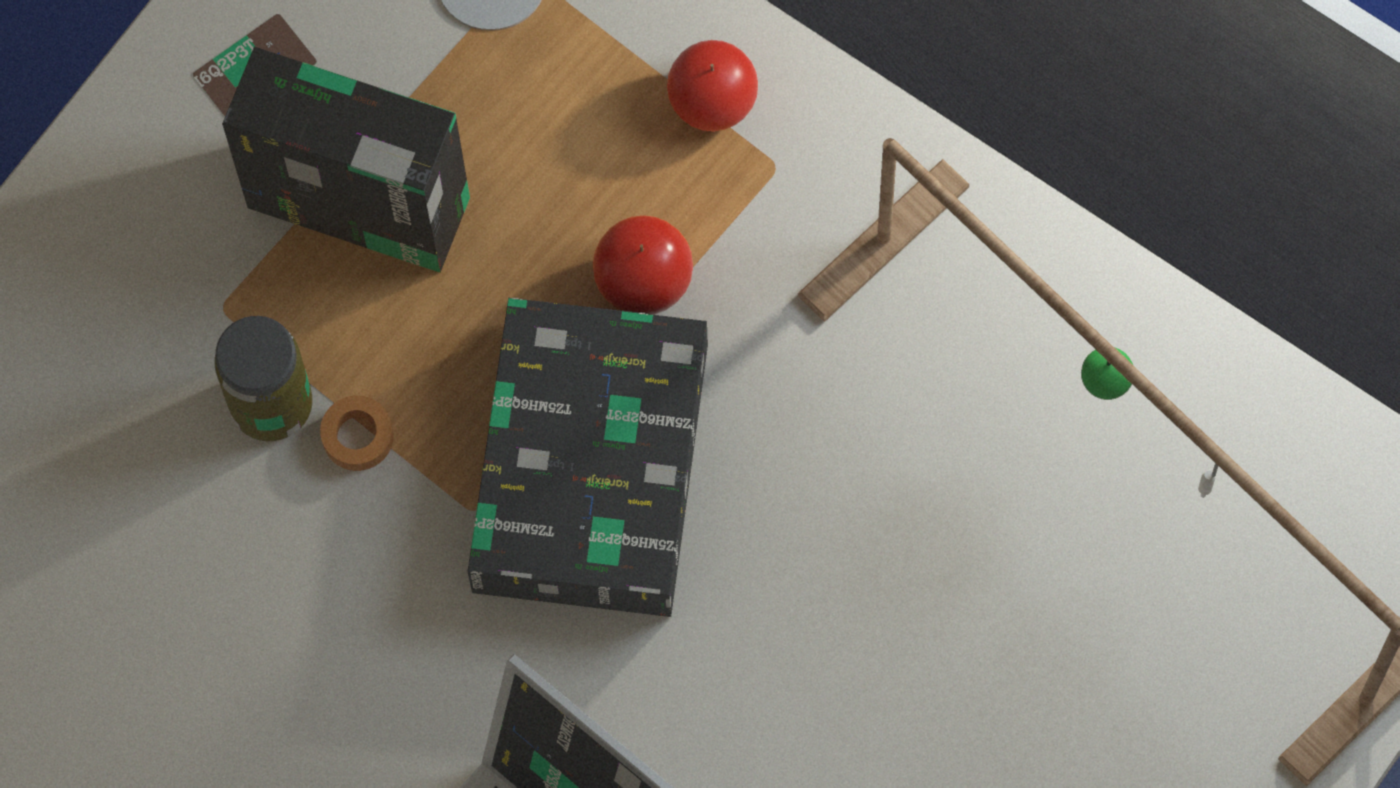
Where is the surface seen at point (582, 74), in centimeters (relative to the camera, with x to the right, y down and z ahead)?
(-9.3, -25.4, 383.6)

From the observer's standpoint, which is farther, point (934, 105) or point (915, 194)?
point (934, 105)

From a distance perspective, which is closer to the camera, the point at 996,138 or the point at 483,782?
the point at 483,782

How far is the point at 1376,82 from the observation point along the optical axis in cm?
371.0

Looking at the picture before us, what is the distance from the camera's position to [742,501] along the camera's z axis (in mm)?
3727

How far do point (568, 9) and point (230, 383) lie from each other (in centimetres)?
44.8

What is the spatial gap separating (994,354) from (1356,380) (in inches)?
25.11

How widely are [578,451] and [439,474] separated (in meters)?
0.126

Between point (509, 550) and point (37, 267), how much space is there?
18.01 inches

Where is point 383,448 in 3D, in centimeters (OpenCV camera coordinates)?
(-24.4, 4.2, 372.3)

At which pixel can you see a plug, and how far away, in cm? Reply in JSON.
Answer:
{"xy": [1206, 483], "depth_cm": 355.4}

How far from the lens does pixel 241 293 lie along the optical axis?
378.4cm

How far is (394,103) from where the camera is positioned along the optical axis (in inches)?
142.92

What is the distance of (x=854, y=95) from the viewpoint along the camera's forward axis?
3.828 m

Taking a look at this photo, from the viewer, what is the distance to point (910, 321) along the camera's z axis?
3.770 m

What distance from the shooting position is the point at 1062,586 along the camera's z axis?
3.702 metres

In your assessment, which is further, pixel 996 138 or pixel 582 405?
pixel 996 138

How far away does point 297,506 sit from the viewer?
3.730m
